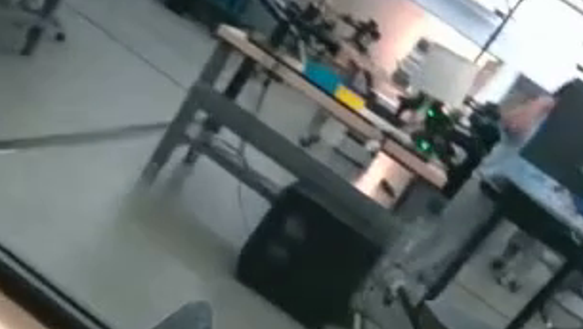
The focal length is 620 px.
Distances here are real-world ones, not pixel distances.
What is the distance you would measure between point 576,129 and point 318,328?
1.48 m

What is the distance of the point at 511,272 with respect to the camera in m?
3.90

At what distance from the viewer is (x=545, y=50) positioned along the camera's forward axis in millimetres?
3886

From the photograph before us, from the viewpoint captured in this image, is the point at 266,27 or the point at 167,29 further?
the point at 167,29

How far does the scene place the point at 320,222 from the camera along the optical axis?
2654 millimetres

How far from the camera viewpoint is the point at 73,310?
387 millimetres

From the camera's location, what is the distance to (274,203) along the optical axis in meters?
2.67

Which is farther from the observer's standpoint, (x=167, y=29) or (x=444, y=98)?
(x=167, y=29)

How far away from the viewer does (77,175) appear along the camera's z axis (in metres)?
2.65

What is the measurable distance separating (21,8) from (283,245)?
194.5 cm

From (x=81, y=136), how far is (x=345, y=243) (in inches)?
54.48

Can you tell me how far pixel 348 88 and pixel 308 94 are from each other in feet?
0.84

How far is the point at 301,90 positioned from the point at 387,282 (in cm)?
116.6

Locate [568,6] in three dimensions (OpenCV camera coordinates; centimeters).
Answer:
(163.3, -92.1, 383.4)

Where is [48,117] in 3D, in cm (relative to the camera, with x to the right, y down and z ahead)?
(-115.9, -22.1, 295.7)

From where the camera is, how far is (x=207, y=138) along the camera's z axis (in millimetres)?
3316

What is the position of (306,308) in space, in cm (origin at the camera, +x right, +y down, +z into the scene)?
(6.7, 64.5, 274.0)

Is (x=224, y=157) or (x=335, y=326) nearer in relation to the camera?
(x=335, y=326)

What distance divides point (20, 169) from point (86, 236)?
1.367ft

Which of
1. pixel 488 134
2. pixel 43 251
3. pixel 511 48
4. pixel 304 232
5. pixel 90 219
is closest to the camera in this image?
pixel 43 251

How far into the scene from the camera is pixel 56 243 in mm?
2100

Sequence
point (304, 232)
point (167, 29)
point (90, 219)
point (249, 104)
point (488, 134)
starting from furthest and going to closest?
point (167, 29) → point (249, 104) → point (488, 134) → point (304, 232) → point (90, 219)

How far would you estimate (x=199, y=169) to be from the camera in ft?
11.87
